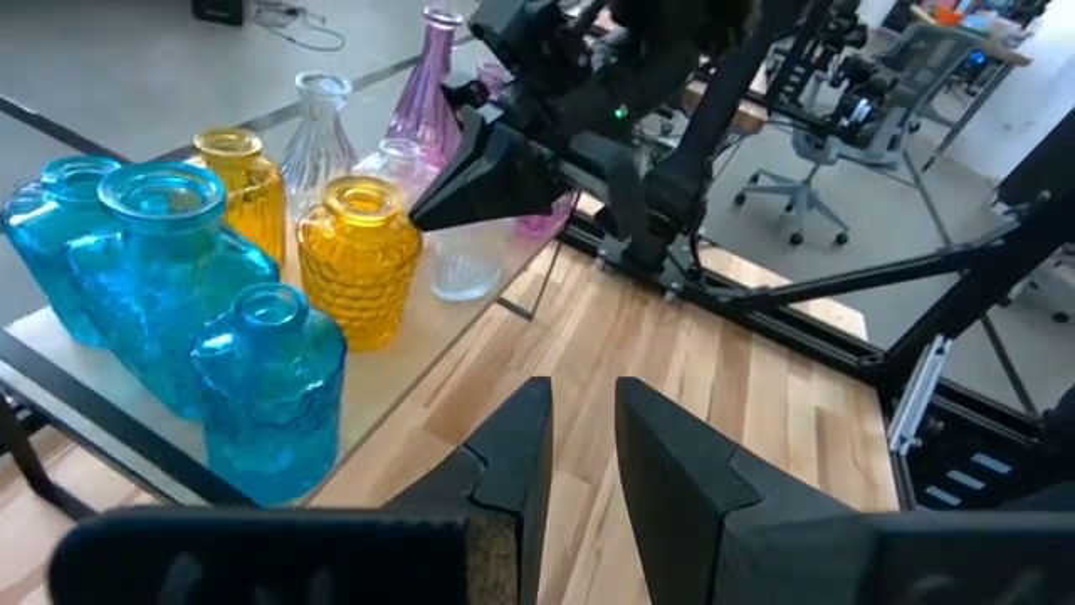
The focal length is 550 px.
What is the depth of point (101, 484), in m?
0.386
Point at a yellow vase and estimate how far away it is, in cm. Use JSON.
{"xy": [360, 241], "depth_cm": 30.4}
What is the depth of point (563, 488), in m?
0.492
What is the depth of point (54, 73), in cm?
218.9
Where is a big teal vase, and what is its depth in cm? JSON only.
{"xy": [162, 271], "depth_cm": 22.8}
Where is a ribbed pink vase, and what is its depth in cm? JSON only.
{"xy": [424, 125], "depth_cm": 48.6}
